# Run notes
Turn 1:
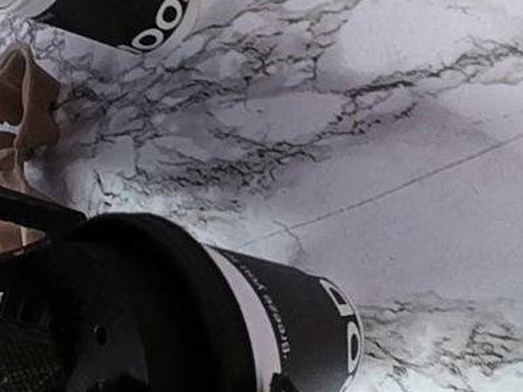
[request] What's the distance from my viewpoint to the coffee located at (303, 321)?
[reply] 0.126 m
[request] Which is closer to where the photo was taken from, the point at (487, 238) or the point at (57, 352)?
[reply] the point at (57, 352)
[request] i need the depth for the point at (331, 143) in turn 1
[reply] 0.212 m
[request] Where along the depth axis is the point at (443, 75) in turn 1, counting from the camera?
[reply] 0.187 m
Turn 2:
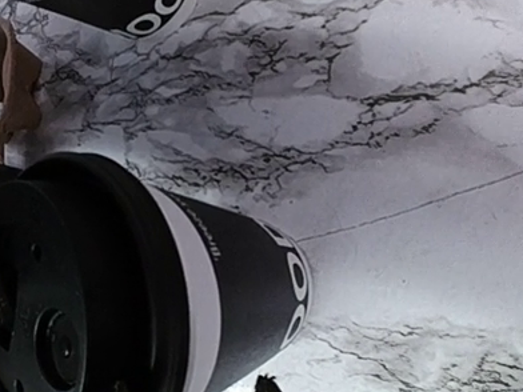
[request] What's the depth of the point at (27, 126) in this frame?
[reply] 0.300 m
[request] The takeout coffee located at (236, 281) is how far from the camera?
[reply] 0.123 m
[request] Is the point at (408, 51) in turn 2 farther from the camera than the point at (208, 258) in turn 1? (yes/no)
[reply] yes
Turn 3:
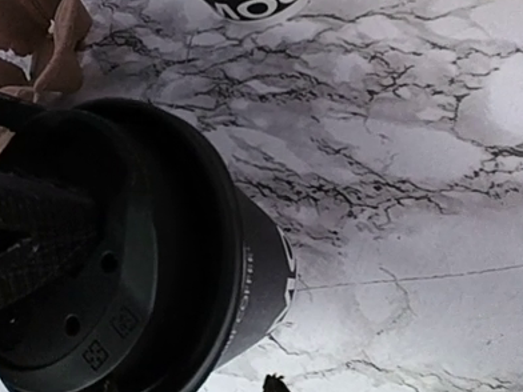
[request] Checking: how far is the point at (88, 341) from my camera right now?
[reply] 0.092 m
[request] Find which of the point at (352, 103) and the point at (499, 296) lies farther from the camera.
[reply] the point at (352, 103)
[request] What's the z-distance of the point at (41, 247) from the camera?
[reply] 0.089 m
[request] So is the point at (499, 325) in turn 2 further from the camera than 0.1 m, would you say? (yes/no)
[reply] yes
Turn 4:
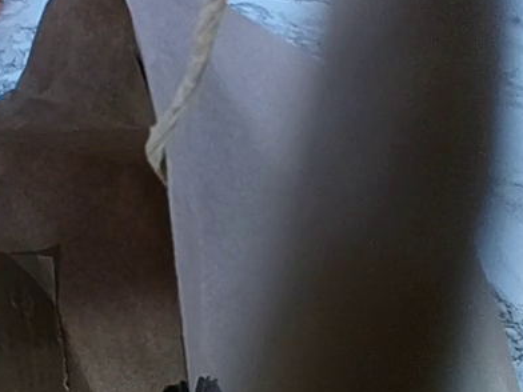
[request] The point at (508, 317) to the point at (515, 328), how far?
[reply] 0.013 m
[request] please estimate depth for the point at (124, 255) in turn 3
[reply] 0.093 m
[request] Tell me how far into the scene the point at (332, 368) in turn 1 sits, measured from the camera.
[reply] 0.142 m
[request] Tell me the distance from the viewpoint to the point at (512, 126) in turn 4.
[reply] 0.447 m
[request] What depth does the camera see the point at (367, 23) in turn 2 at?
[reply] 0.200 m
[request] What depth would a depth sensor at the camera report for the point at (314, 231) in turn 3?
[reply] 0.206 m
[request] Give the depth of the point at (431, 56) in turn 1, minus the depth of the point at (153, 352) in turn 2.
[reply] 0.099 m
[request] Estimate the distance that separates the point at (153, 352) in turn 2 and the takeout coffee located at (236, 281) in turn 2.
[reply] 0.036 m
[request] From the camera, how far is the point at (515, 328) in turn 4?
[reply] 0.369 m
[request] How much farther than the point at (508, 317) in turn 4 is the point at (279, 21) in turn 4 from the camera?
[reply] 0.127 m
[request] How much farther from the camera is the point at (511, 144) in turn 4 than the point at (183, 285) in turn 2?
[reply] 0.340 m
